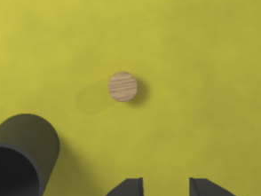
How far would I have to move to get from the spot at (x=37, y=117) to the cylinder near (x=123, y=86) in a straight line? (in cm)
~8.8 centimeters
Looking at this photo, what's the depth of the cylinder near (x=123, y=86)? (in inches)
~15.0 inches
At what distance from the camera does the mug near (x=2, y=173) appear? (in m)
~0.397 meters
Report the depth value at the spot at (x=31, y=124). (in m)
~0.367 meters
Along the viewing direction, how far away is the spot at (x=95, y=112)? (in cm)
~40.5 centimeters
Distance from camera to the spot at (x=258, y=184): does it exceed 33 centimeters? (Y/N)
Y
